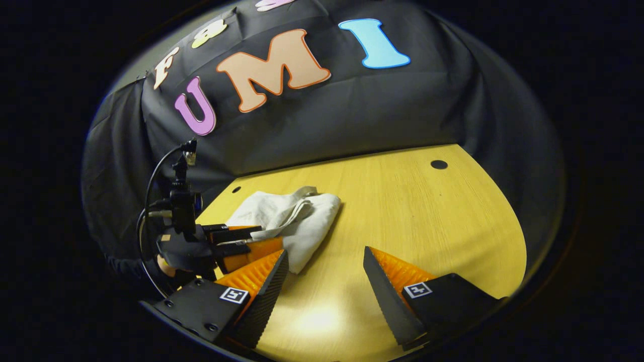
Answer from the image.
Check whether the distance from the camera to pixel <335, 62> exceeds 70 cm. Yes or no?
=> No.
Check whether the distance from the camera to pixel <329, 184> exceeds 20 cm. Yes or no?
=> Yes.
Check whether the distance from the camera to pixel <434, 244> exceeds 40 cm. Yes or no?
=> No.
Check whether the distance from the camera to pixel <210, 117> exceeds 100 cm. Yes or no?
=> No.
